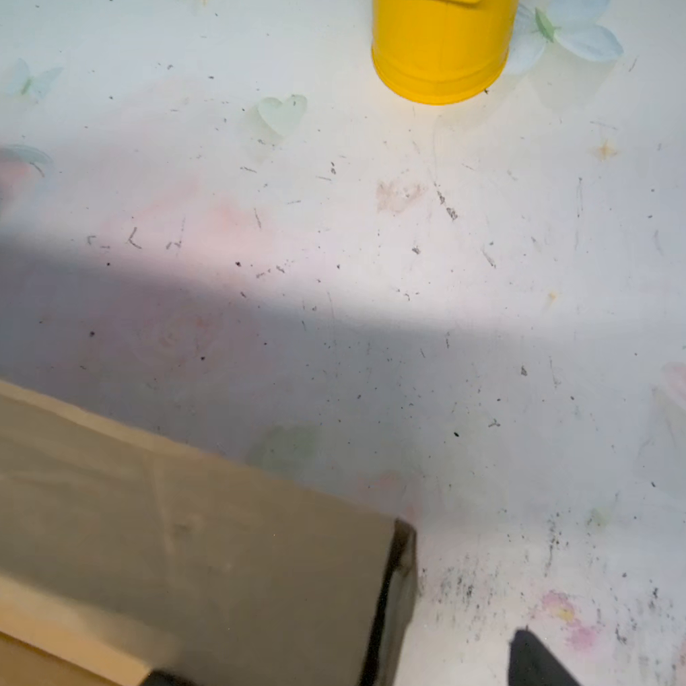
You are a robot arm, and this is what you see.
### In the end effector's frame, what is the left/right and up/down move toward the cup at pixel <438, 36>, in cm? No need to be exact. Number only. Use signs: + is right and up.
[6, 14]

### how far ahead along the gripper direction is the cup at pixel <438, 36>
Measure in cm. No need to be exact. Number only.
26

